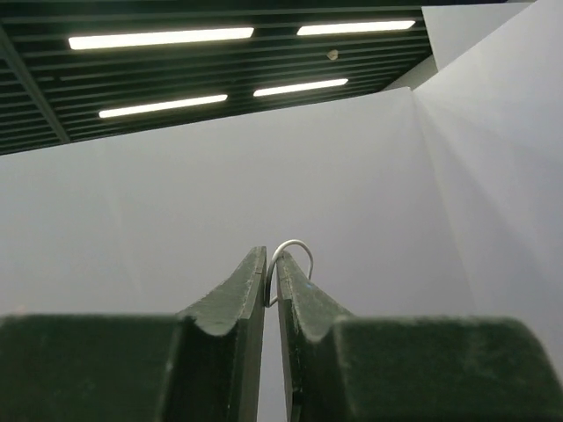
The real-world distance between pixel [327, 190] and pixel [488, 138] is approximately 15.3 in.
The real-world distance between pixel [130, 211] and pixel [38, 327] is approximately 29.2 in.
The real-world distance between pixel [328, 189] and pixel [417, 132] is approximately 13.0 in.
